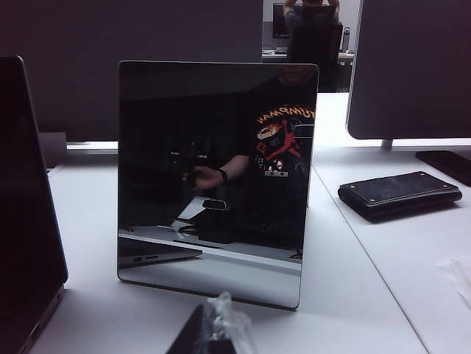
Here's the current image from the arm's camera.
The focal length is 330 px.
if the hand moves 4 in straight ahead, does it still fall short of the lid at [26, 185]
Yes
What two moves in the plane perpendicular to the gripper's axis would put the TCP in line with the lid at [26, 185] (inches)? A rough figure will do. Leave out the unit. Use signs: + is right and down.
(-7, 3)
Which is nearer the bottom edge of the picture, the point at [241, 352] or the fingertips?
The point at [241, 352]
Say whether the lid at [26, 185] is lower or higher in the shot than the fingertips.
Higher
